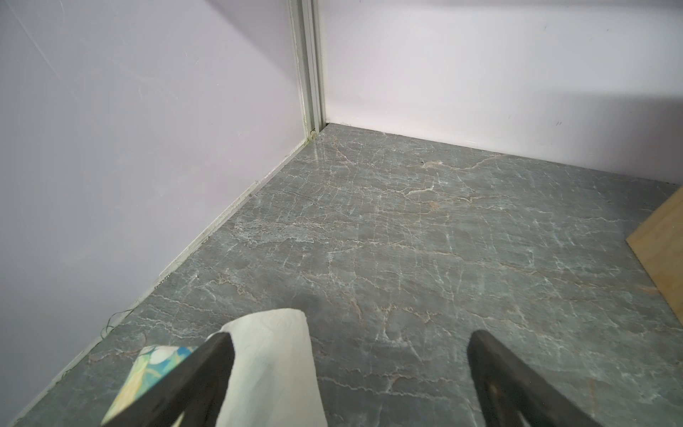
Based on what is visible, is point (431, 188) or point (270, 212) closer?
point (270, 212)

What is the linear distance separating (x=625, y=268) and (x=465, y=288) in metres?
0.16

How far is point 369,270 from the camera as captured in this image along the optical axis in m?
0.23

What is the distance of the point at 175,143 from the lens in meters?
0.24

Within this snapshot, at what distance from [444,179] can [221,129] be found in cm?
29.5

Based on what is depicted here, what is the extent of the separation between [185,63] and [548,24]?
0.43 metres

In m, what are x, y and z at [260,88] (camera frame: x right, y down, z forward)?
(-0.120, -0.161, 0.339)

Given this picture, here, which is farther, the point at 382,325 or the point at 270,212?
the point at 270,212

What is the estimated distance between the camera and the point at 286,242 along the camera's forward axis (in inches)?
10.34

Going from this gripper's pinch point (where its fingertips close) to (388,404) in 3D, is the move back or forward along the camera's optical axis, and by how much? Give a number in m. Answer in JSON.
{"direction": "forward", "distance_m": 0.066}

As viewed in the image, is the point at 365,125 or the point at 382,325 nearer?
the point at 382,325

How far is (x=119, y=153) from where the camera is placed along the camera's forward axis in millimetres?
201

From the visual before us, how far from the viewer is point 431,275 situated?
0.23 meters

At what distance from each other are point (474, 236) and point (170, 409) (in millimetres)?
272

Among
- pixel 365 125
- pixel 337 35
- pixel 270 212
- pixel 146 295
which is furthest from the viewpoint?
pixel 365 125

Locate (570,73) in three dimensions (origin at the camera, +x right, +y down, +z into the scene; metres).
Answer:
(0.305, -0.172, 0.324)

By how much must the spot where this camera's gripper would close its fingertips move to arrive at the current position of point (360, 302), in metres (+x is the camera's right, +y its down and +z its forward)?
(0.014, 0.025, 0.117)

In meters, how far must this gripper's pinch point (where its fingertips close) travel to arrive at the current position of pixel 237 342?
0.07

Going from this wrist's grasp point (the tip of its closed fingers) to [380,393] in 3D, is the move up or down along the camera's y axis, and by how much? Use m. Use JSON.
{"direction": "down", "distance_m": 0.067}

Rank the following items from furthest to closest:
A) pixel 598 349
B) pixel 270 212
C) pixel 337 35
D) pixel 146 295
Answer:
pixel 337 35 → pixel 270 212 → pixel 146 295 → pixel 598 349

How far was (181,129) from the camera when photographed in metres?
0.25

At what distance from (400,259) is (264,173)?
9.43 inches

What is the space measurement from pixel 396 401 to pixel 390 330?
0.146ft

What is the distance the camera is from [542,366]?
6.81 inches

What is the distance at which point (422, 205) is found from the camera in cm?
29.7

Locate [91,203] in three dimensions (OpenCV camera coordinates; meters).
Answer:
(-0.200, -0.005, 0.190)

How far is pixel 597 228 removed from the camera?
0.867ft
